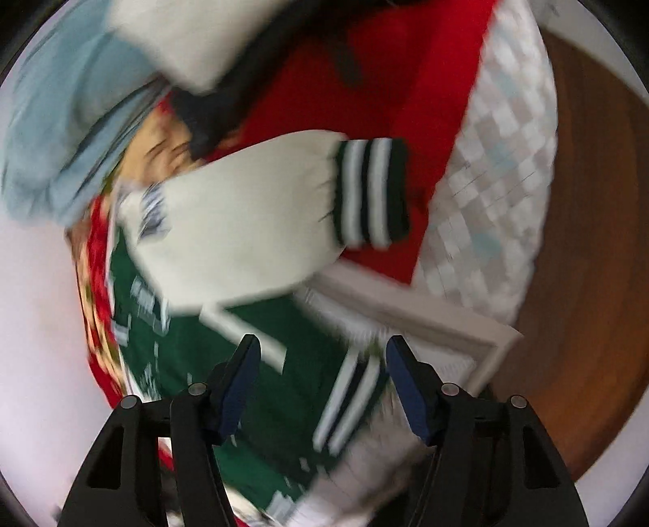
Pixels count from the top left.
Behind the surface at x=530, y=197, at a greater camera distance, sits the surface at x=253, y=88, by 2.4 inches.
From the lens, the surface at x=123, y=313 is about 15.2 inches away.
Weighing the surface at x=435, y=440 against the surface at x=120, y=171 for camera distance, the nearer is the surface at x=435, y=440.
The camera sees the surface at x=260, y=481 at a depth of 10.8 inches.
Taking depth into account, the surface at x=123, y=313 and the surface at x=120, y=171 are 11.5 inches apart.
